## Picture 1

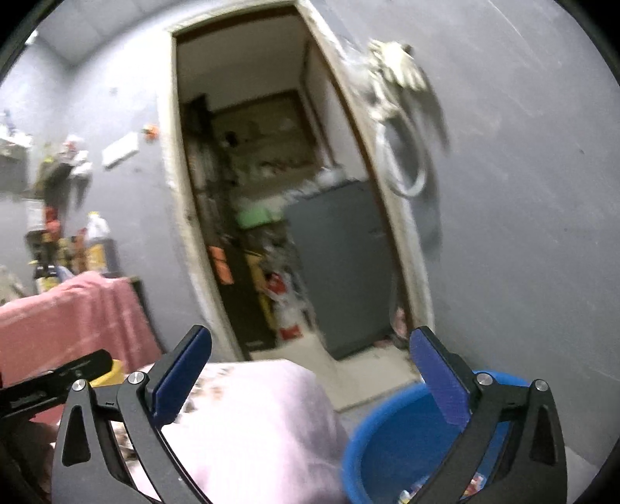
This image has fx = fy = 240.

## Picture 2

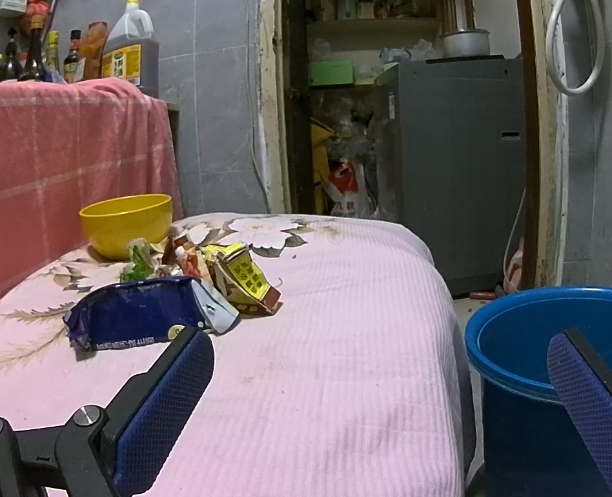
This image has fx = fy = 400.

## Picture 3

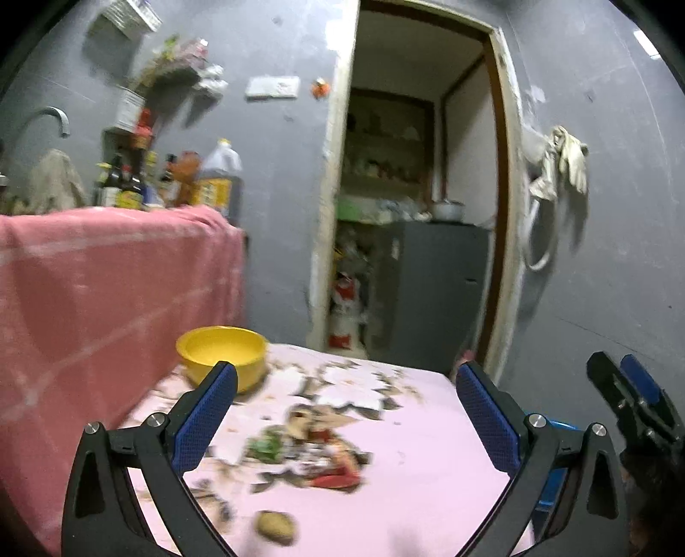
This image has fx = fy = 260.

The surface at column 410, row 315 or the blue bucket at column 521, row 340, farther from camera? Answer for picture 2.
the blue bucket at column 521, row 340
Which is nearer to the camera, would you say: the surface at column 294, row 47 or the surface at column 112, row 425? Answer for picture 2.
the surface at column 112, row 425
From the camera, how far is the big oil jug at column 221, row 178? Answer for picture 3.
around 0.57 m
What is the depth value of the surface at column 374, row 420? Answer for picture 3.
around 0.31 m
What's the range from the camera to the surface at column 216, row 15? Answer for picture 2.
around 0.82 m
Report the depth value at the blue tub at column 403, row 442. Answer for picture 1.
around 0.29 m
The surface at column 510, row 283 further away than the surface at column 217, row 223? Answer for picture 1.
no
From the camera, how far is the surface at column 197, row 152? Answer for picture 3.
around 0.68 m
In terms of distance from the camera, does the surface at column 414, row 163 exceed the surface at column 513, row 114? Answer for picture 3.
yes
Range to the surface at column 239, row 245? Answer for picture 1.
around 1.58 m
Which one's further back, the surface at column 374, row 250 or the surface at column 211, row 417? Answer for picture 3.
the surface at column 374, row 250
